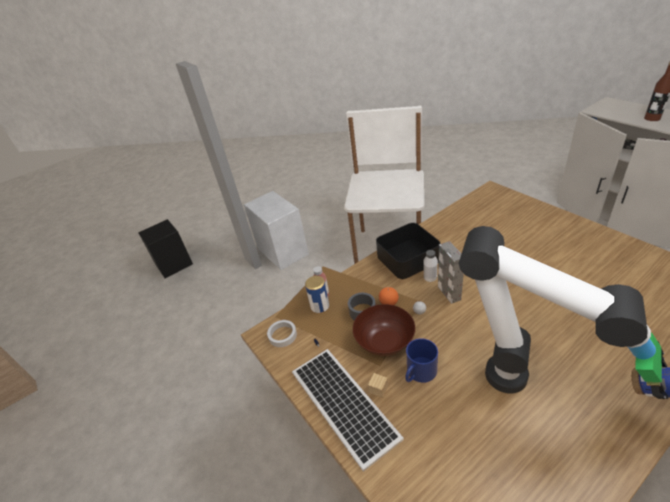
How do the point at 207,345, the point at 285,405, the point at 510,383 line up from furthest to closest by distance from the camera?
the point at 207,345
the point at 285,405
the point at 510,383

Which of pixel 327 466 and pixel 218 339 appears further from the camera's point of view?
pixel 218 339

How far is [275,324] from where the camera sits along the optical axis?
139.9 centimetres

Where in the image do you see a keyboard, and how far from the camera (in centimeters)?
(347, 409), 113.6 centimeters

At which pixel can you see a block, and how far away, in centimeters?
(378, 385), 115.3 centimeters

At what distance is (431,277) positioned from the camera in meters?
1.48

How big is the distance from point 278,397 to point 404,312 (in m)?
0.97

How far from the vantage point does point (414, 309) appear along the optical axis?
1362mm

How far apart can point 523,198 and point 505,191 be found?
92mm

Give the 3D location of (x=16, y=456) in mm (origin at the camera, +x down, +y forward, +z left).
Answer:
(950, 1927, 1472)

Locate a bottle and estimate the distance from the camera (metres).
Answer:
[430,266], 1.442 metres

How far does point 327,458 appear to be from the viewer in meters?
1.73

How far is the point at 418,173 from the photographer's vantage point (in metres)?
2.50

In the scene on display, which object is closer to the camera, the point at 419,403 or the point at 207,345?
the point at 419,403

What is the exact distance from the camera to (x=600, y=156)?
2.38 meters

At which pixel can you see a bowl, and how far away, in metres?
(383, 330), 1.344 metres

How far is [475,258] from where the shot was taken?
893mm

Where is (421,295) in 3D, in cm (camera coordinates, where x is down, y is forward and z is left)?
(15.5, 144.3, -30.0)

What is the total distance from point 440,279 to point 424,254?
119 millimetres

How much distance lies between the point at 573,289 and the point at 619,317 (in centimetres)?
9.2

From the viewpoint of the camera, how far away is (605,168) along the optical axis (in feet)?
7.79
